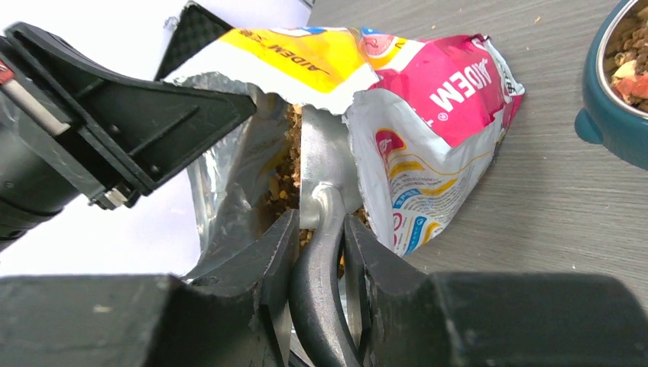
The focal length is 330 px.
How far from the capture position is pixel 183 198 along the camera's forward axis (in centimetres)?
72.1

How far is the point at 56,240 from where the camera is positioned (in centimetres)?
59.0

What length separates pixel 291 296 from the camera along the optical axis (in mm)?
104

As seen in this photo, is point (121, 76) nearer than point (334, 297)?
No

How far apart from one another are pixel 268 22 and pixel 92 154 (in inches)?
28.32

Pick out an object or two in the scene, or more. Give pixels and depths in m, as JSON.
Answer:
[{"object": "empty-looking metal scoop", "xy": [324, 164], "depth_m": 0.160}]

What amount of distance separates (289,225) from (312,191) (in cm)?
3.2

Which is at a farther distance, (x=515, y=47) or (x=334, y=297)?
(x=515, y=47)

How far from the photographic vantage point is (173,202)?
27.90 inches

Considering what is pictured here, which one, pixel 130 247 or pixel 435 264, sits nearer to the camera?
pixel 435 264

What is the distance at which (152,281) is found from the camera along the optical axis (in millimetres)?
34

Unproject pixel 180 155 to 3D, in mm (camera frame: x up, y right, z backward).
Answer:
(18, -89, -201)

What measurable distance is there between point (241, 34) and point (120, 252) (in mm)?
629

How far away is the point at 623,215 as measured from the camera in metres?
0.257

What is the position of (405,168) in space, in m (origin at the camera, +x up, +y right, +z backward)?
(0.011, 0.054, -0.226)

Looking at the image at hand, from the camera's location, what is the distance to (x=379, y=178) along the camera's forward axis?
0.185m

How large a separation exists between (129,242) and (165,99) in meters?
0.591

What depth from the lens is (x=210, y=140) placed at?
0.673 ft
